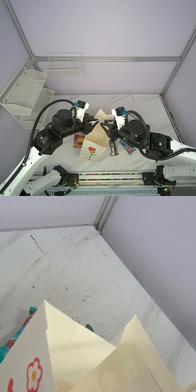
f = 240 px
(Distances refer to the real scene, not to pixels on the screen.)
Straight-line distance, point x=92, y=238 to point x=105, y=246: 5.2 cm.
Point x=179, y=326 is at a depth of 83.8 cm.
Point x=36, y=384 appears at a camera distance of 12.0 cm.
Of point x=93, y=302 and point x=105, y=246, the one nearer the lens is point x=93, y=302.
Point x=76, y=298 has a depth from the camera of 65.3 cm.
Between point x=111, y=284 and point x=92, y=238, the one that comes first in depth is point x=111, y=284.
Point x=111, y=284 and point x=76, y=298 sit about 15.1 cm from each other.
